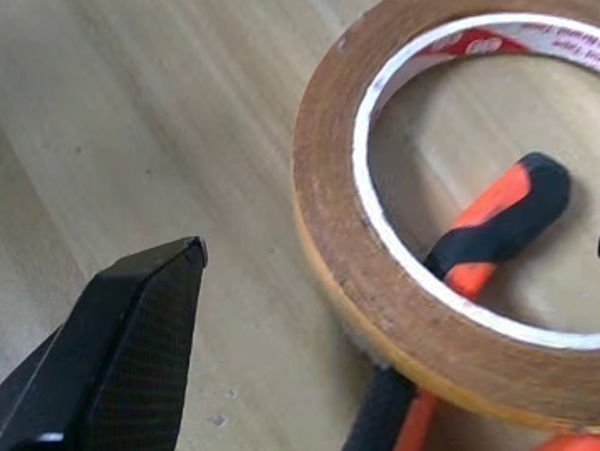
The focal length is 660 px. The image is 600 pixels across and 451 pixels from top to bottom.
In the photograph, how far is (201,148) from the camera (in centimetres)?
15.4

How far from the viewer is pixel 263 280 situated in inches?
5.69

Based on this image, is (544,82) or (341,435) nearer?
(341,435)

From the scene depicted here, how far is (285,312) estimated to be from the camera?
143 millimetres

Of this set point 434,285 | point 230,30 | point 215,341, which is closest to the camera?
point 434,285

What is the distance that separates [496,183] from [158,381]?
90mm

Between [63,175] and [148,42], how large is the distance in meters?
0.039

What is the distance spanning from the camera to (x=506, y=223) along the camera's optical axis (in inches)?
5.27

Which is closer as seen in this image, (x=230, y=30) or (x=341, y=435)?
(x=341, y=435)

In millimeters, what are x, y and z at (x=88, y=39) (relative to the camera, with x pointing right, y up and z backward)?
(-52, 46, -162)

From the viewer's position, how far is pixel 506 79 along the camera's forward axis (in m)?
0.160

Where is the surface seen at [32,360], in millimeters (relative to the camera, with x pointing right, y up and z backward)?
(-28, -14, -71)

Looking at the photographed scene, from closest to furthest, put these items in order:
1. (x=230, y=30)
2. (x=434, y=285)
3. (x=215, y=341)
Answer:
(x=434, y=285) < (x=215, y=341) < (x=230, y=30)

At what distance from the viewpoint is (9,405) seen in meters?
0.066

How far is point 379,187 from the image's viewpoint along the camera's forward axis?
0.151 m

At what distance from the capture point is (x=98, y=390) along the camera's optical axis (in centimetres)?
6.6

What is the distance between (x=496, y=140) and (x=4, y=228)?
11.5 centimetres

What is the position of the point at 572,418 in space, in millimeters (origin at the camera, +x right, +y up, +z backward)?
(47, -33, -111)

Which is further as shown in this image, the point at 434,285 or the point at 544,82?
the point at 544,82

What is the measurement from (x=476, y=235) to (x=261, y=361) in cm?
5.2

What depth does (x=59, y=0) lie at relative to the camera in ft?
0.541

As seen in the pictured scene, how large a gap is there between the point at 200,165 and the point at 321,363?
0.173 feet
